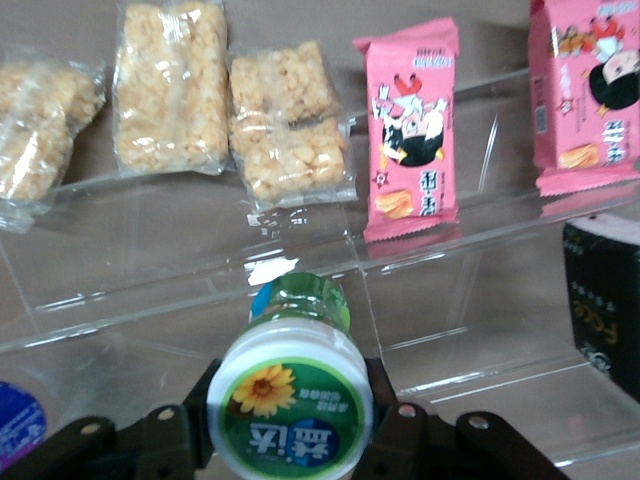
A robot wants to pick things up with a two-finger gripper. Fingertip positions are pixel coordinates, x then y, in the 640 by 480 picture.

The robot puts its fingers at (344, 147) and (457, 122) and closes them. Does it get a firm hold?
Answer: Yes

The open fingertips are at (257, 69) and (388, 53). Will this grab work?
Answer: No

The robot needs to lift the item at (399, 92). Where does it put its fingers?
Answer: [[338, 156], [461, 144]]

